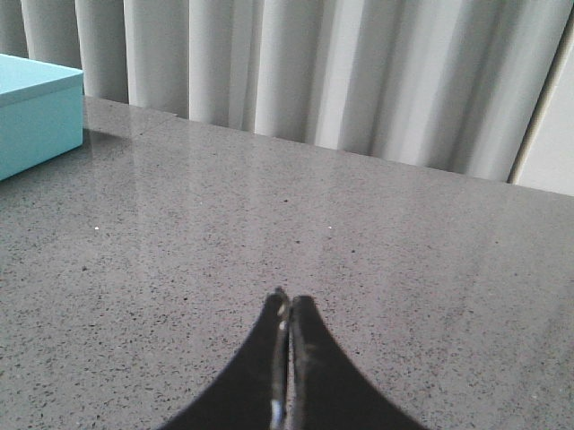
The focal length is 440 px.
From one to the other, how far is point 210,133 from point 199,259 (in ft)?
1.13

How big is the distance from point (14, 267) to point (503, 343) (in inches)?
16.69

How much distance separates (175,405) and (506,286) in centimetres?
33.2

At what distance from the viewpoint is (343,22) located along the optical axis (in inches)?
25.65

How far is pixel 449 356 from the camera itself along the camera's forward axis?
35.1cm

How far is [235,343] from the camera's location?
1.113 ft

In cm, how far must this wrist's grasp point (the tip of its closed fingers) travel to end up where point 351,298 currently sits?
29.2

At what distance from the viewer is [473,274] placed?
1.485ft

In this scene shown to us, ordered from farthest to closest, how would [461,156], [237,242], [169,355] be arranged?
[461,156], [237,242], [169,355]

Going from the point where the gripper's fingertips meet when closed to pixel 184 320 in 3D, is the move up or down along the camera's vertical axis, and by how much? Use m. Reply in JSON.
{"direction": "down", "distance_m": 0.060}

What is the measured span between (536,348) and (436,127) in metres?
0.40

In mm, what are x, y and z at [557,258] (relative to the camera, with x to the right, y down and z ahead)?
(299, 59, 497)

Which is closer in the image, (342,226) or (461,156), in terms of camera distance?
(342,226)

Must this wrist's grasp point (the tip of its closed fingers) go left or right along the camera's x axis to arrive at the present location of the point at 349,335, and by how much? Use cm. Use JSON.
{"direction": "right", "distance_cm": 4.7}

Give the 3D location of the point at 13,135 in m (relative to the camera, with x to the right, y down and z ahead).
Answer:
(-0.313, -0.079, 0.502)

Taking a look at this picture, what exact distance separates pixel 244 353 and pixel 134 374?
10.15 inches

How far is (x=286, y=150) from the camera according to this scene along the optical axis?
69.7 centimetres

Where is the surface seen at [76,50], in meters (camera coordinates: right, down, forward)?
(-0.398, -0.289, 0.826)

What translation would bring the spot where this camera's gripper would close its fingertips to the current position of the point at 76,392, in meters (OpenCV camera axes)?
(-0.140, 0.090, 0.171)

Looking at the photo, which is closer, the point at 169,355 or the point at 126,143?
the point at 169,355

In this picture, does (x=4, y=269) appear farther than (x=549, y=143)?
No

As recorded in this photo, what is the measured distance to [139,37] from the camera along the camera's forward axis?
742 millimetres

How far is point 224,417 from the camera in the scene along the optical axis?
0.06 metres

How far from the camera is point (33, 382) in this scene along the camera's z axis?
291 millimetres

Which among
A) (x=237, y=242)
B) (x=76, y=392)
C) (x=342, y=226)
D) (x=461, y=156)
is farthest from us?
(x=461, y=156)

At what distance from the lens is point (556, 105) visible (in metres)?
0.62

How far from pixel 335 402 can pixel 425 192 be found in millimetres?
579
